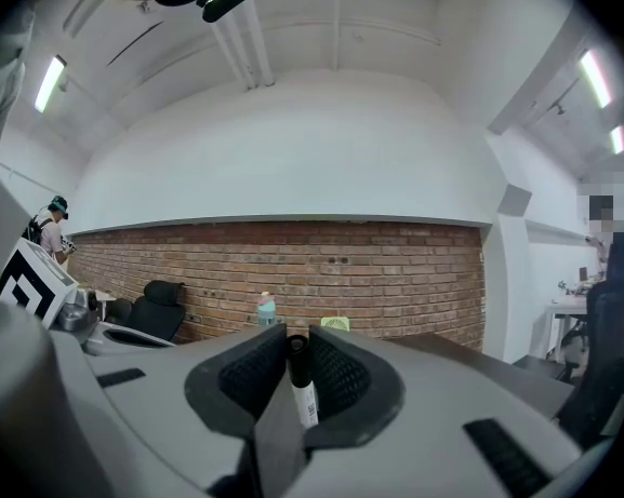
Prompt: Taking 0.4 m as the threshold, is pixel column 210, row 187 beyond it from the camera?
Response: Yes

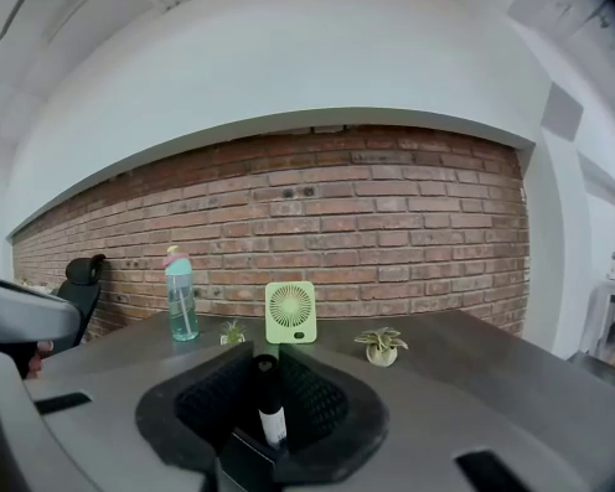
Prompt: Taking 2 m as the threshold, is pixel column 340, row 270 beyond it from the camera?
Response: No

